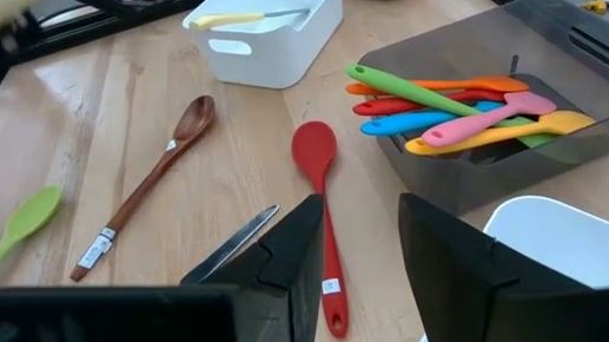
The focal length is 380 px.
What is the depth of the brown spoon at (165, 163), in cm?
37.6
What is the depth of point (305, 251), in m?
0.071
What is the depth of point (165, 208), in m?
0.366
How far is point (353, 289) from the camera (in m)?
0.276
